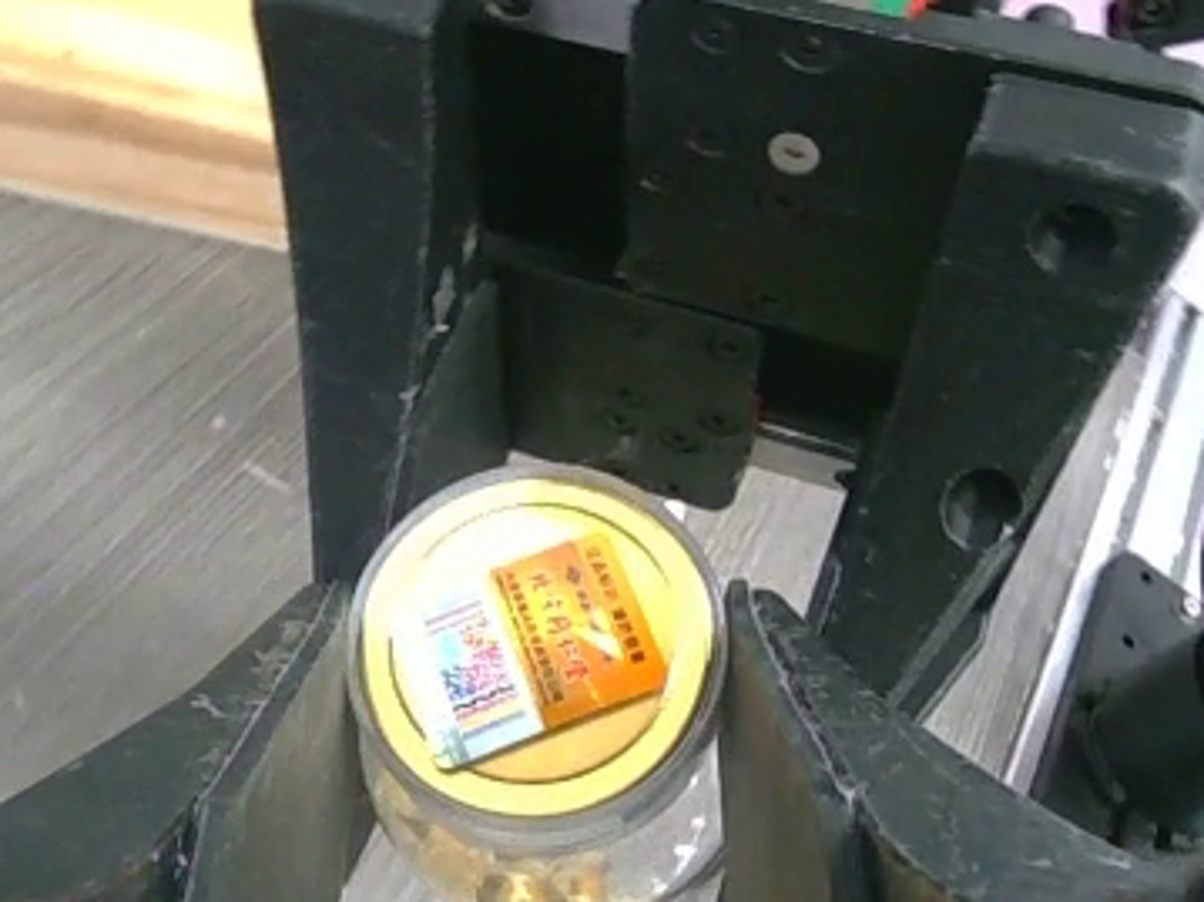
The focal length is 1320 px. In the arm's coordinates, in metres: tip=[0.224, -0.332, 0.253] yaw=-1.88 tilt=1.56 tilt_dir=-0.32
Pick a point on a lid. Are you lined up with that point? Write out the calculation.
Lid: at (538, 611)
Where the gripper would land if lowered straight down: (524, 613)
Offset right in the picture ≈ -0.003 m
Offset up in the picture ≈ -0.007 m
Picture right, in the arm's axes = (cos(yaw), sin(yaw)) = (cos(-1.88), sin(-1.88)) = (-0.304, -0.953)
Picture up, in the arm's axes = (-sin(yaw), cos(yaw)) = (0.953, -0.304)
Move = offset right · picture right + offset up · picture up = -0.003 · (-0.304, -0.953) + (-0.007) · (0.953, -0.304) = (-0.006, 0.005) m
Goal = tip + move = (0.224, -0.332) + (-0.006, 0.005) = (0.218, -0.327) m
Distance to move = √((-0.006)² + 0.005²) = 0.008 m
Lined up (within 0.02 m)? 0.008 < 0.02, so yes
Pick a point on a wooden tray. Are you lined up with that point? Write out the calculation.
Wooden tray: at (92, 92)
Where the gripper would land if lowered straight down: (524, 613)
Offset right in the picture ≈ -0.089 m
Offset up in the picture ≈ 0.275 m
Picture right, in the arm's axes = (cos(yaw), sin(yaw)) = (cos(-1.88), sin(-1.88)) = (-0.304, -0.953)
Picture up, in the arm's axes = (-sin(yaw), cos(yaw)) = (0.953, -0.304)
Move = offset right · picture right + offset up · picture up = -0.089 · (-0.304, -0.953) + 0.275 · (0.953, -0.304) = (0.289, 0.001) m
Goal = tip + move = (0.224, -0.332) + (0.289, 0.001) = (0.513, -0.331) m
Distance to move = √(0.289² + 0.001²) = 0.289 m
Lined up (within 0.02 m)? 0.289 ≥ 0.02, so no
